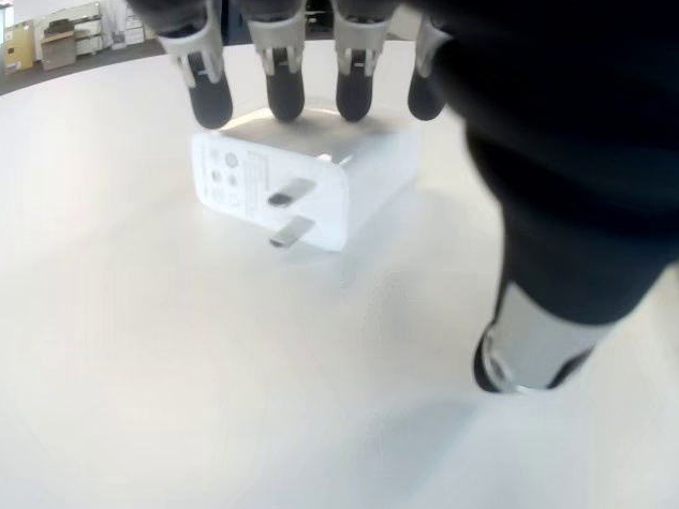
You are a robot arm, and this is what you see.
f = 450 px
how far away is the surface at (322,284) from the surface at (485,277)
roughly 6.0 centimeters
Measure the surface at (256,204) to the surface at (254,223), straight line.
roughly 0.9 centimeters
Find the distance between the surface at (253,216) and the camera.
roughly 17.2 centimeters
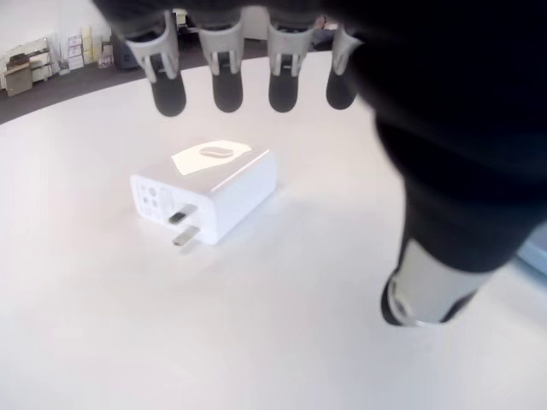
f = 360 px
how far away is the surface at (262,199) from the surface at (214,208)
roughly 5.5 centimeters
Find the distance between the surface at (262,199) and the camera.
roughly 25.5 centimeters
